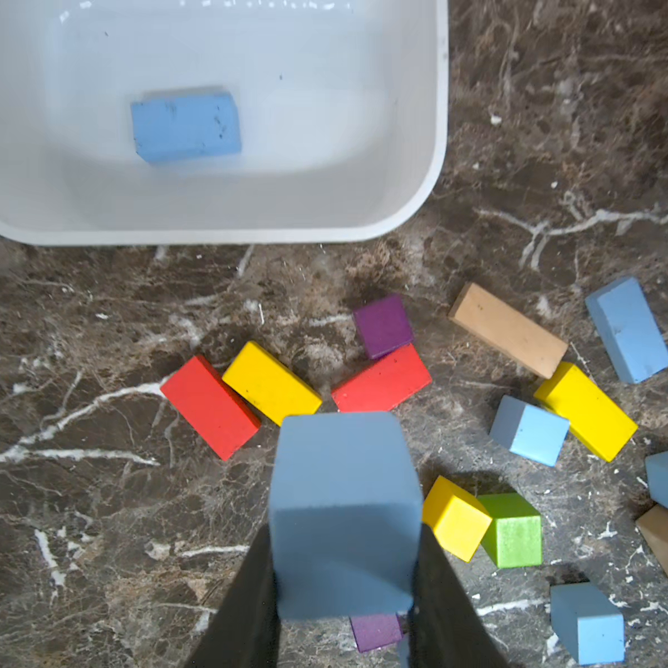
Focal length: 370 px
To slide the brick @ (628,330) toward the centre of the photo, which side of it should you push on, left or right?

right

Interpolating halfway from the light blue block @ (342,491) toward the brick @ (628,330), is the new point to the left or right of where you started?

right

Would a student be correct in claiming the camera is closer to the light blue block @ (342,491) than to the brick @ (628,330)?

yes

